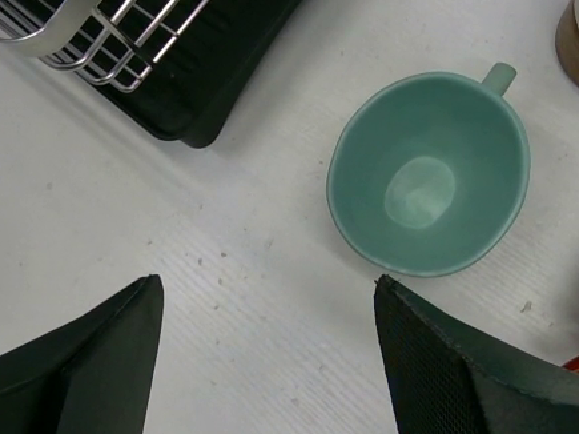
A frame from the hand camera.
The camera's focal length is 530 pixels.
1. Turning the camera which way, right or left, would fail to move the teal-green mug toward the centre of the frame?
left
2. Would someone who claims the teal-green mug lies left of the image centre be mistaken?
yes
